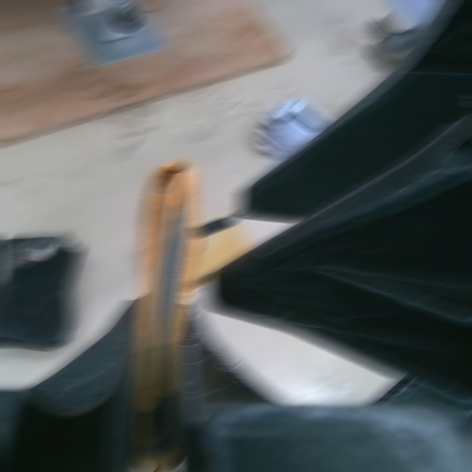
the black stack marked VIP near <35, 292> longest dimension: 3.9 inches
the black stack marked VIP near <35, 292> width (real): 2.3 inches
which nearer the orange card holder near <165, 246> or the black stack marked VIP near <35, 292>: the orange card holder
